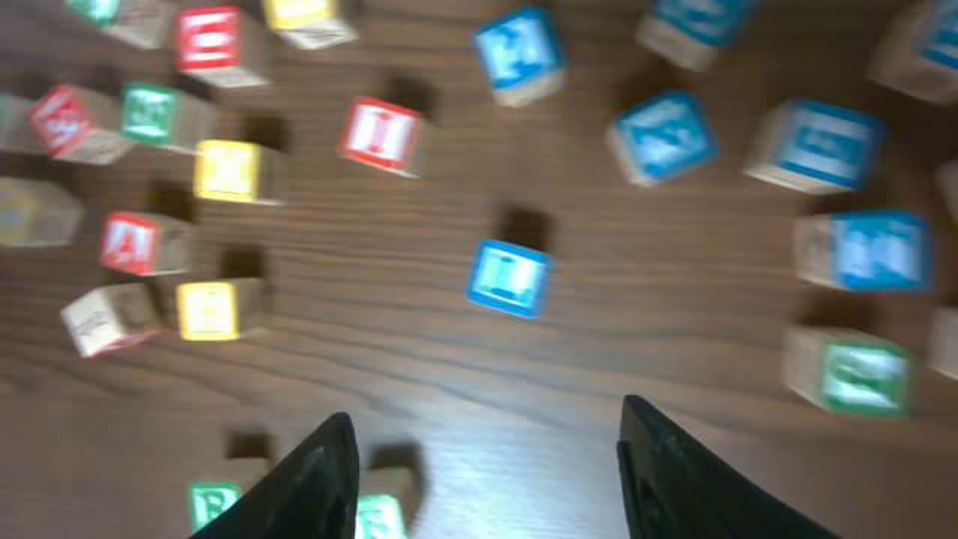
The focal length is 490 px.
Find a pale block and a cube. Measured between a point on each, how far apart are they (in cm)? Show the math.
Pale block: pixel (111, 319), depth ≈ 26.1 cm
Cube: pixel (862, 249), depth ≈ 20.0 cm
Offset across the image ≈ 36.1 cm
Depth offset = 26.1 − 20.0 = 6.1 cm
Distance = √(offset across the image² + depth offset²) = √(36.1² + 6.1²) = 36.6 cm
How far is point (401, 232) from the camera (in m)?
0.263
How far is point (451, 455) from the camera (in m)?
0.267
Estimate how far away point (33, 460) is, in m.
0.313
